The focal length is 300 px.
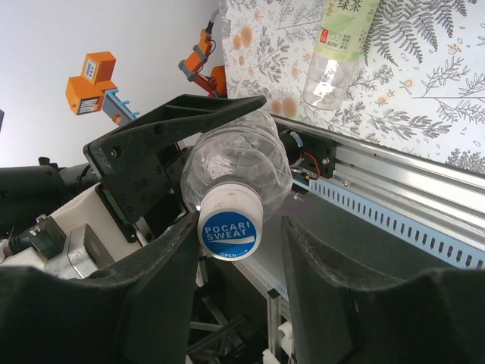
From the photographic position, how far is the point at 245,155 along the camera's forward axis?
16.2 centimetres

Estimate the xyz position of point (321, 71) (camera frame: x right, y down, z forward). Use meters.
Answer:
(0.107, -0.150, 0.409)

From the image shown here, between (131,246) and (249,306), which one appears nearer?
(131,246)

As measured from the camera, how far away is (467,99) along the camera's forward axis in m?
0.319

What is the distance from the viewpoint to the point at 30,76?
22.32 inches

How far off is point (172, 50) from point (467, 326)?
0.769m

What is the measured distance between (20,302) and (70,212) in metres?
0.168

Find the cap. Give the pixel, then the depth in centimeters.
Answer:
(231, 226), 12.5 centimeters

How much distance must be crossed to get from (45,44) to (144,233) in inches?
21.59

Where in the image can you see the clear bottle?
(235, 163)

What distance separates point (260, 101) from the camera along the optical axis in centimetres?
21.6

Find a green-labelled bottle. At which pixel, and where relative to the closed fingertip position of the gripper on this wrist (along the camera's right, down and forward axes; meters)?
(337, 53), offset (0.121, -0.182, 0.229)

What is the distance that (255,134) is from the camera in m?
0.174

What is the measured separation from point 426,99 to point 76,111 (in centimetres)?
64.3

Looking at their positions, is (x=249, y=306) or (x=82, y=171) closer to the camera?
(x=82, y=171)

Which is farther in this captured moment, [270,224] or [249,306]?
[249,306]

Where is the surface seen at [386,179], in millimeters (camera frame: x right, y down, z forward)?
(210, -2, 436)

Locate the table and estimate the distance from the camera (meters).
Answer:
(424, 91), 0.353 meters

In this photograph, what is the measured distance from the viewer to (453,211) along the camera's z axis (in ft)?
1.210

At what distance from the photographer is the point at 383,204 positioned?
45.6cm

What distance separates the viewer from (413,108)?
37.0cm
